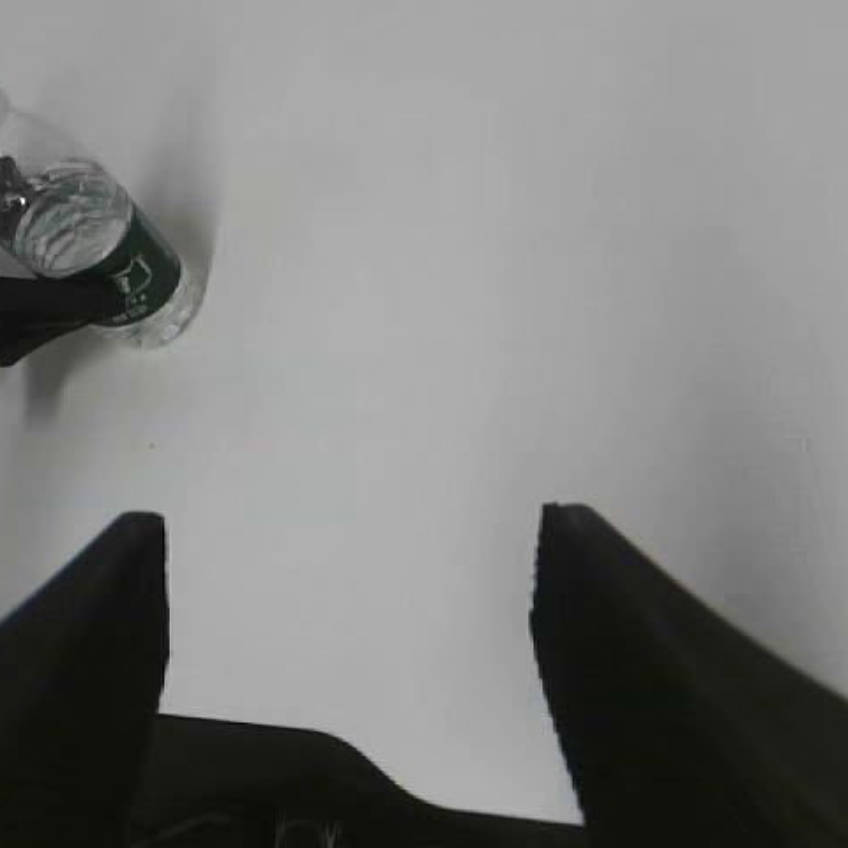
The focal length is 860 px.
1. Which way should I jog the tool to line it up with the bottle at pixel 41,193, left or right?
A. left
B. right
A.
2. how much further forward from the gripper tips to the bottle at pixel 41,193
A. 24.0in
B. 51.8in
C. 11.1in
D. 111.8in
C.
